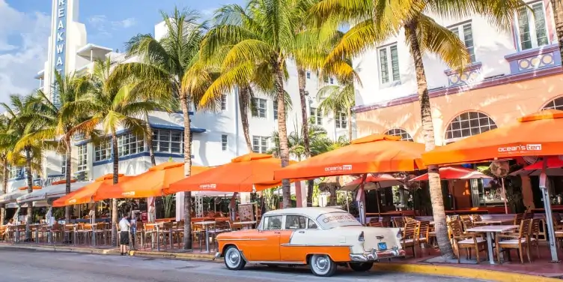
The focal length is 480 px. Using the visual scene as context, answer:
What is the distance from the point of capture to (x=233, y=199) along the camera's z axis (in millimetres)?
19797

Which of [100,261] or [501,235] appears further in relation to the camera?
[100,261]

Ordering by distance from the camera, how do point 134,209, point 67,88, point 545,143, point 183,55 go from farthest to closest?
point 134,209
point 67,88
point 183,55
point 545,143

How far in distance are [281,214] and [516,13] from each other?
1215 centimetres

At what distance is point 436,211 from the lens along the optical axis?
12398 millimetres

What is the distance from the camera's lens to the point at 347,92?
32.6m

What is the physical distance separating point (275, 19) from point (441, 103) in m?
7.71

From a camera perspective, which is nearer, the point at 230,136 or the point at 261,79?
the point at 261,79

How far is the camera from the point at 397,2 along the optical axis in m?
10.7

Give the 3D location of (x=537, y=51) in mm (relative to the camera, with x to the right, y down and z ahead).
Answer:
(8911, -3109, 16594)

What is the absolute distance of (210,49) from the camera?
16.5 metres

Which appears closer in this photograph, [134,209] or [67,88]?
[67,88]

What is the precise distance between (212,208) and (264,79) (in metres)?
19.0

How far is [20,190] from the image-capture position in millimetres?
35844

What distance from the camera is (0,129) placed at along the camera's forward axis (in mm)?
32625

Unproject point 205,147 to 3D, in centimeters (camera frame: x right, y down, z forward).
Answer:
(-534, 45, 3356)

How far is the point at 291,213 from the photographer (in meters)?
11.8

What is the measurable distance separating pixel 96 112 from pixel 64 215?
1867cm

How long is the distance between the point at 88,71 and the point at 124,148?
35.5 ft

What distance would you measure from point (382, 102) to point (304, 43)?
21.9 ft

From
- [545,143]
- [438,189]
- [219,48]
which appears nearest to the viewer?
[545,143]

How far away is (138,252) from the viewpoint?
19078 mm

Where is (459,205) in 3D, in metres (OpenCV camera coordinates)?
(7.38, 2.69, 19.83)
